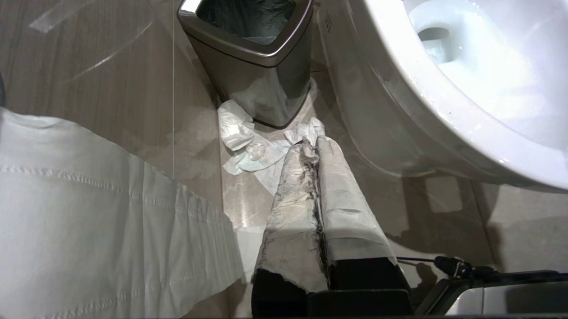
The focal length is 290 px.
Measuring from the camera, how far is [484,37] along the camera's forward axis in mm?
509

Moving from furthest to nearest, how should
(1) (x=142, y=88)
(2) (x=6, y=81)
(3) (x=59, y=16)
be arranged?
1. (1) (x=142, y=88)
2. (3) (x=59, y=16)
3. (2) (x=6, y=81)

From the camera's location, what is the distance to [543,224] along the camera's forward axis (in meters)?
0.643

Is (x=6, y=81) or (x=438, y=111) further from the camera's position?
(x=438, y=111)

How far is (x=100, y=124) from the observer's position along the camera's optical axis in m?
0.325

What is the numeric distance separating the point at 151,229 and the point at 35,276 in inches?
3.20

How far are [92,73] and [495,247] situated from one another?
824 millimetres

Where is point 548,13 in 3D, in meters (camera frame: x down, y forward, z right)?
(-0.224, 0.447, 0.406)

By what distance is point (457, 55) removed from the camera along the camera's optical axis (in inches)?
20.99

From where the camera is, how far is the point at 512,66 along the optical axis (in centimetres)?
48.0

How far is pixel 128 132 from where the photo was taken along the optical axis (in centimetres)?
37.9

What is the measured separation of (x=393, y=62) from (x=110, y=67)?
33.3cm

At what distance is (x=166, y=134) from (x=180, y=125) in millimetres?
66

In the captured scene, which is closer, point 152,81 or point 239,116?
point 152,81

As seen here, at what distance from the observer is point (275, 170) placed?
29.81 inches

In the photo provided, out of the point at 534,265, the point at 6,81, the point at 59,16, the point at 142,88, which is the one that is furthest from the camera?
the point at 534,265

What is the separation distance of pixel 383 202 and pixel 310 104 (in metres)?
0.326

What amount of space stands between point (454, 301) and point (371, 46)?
37.7 cm

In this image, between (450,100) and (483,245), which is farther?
(483,245)

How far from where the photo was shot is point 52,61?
270 mm

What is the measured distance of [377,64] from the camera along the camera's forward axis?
35.9 centimetres

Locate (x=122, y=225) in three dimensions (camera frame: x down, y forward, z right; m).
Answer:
(0.035, 0.153, -0.085)

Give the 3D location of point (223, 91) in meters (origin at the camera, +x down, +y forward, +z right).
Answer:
(-0.170, 0.733, -0.149)
